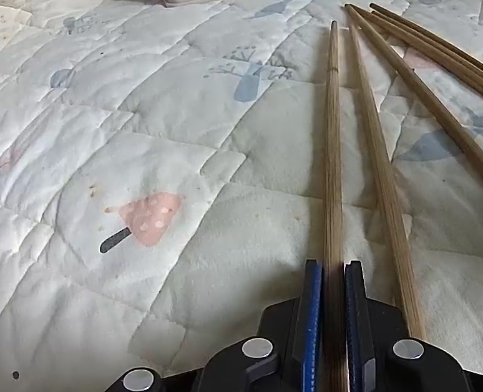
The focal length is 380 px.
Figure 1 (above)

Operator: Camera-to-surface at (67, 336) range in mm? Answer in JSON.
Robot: {"value_mm": 122}
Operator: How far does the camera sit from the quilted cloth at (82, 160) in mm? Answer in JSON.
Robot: {"value_mm": 181}
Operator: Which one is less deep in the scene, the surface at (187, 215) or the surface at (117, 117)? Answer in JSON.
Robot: {"value": "surface at (187, 215)"}
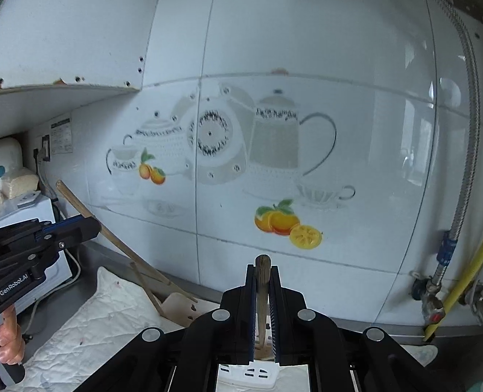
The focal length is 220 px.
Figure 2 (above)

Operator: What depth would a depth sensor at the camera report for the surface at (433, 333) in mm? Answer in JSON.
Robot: {"value_mm": 229}
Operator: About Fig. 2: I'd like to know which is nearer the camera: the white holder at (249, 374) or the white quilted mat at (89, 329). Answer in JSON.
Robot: {"value": "white holder"}
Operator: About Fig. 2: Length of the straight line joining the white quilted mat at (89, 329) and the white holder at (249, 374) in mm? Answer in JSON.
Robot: {"value_mm": 367}
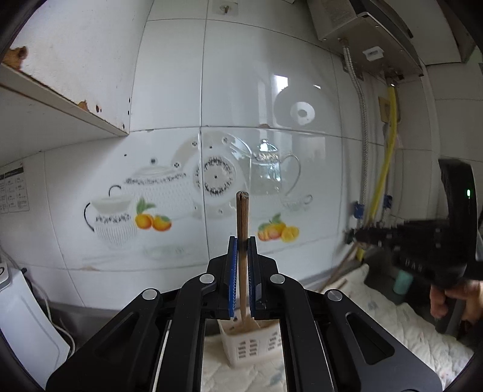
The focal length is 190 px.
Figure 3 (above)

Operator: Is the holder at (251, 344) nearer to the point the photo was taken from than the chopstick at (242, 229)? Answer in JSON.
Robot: {"value": false}
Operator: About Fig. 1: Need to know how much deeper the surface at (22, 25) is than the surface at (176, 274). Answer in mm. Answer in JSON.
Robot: {"value_mm": 198}
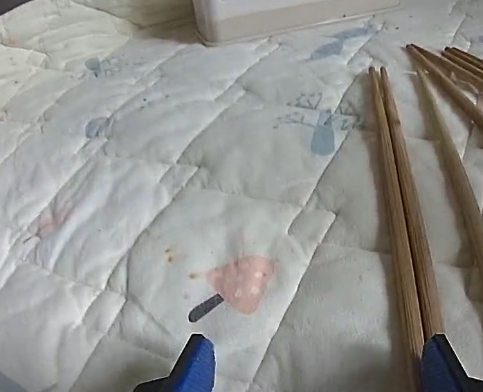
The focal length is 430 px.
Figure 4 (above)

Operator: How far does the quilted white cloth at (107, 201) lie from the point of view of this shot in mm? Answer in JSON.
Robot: {"value_mm": 207}
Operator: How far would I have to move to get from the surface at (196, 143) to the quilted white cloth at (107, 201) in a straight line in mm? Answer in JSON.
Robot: {"value_mm": 57}
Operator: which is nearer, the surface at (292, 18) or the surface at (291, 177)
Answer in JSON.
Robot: {"value": "surface at (291, 177)"}
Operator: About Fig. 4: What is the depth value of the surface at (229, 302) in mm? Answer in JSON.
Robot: {"value_mm": 151}
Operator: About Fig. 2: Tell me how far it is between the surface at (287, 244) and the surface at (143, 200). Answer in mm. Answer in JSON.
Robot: {"value_mm": 272}
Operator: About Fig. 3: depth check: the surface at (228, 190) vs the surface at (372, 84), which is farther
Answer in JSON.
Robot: {"value": "surface at (372, 84)"}
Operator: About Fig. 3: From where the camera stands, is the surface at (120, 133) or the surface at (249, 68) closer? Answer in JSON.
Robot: {"value": "surface at (120, 133)"}
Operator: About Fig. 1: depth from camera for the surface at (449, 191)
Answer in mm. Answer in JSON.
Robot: {"value_mm": 139}
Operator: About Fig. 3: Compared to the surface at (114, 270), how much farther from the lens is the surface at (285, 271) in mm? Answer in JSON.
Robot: {"value_mm": 129}
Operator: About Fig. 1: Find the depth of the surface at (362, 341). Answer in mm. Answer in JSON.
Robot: {"value_mm": 76}
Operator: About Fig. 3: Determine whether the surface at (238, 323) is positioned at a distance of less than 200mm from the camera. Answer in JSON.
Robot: {"value": false}
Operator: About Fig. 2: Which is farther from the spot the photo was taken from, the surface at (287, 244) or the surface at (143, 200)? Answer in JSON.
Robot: {"value": "surface at (143, 200)"}
